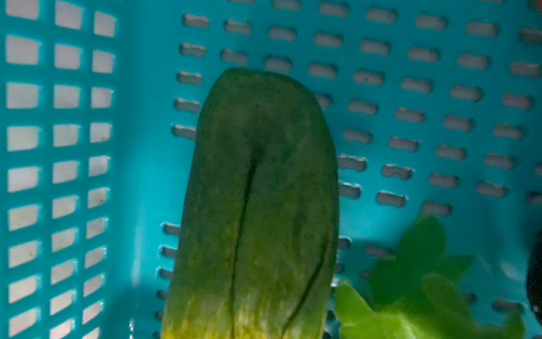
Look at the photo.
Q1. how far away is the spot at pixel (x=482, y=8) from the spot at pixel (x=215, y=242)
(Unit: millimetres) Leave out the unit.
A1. 104

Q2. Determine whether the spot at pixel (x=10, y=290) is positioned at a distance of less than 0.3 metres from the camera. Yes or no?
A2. Yes

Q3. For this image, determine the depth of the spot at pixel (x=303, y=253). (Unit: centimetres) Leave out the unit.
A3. 10.3

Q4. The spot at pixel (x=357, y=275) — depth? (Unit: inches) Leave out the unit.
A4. 5.6

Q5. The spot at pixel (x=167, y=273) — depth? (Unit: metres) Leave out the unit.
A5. 0.155

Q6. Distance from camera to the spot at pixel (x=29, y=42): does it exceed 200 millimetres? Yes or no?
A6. No

